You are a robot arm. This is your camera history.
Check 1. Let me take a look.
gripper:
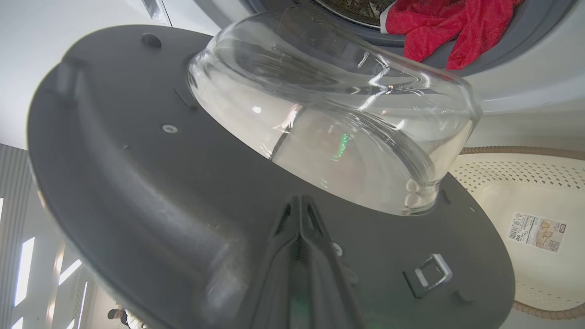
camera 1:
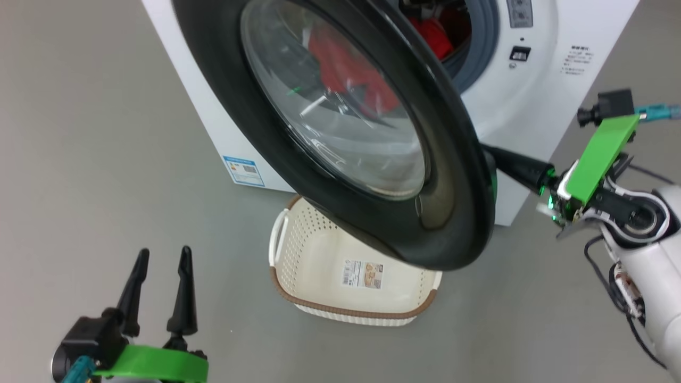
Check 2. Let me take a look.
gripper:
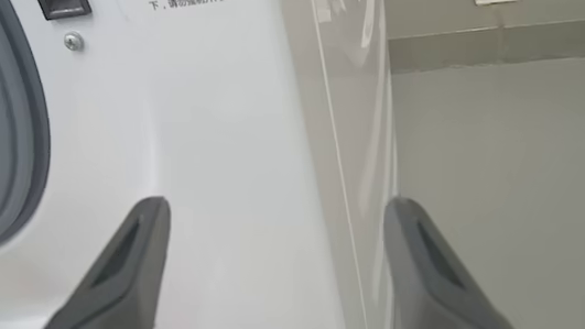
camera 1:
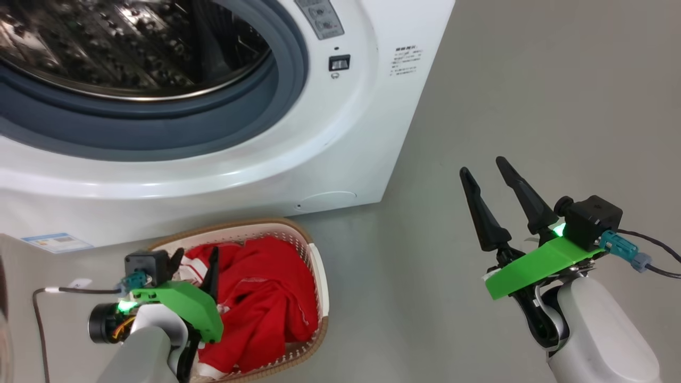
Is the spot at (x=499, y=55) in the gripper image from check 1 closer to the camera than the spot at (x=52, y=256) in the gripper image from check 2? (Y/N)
Y
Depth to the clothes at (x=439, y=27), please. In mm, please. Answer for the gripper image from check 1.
281
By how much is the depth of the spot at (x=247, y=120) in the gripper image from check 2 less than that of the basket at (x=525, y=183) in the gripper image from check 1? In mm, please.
192
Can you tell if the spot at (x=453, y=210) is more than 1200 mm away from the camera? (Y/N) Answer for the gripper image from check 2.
N
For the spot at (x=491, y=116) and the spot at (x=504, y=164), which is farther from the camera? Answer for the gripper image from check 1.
spot at (x=504, y=164)
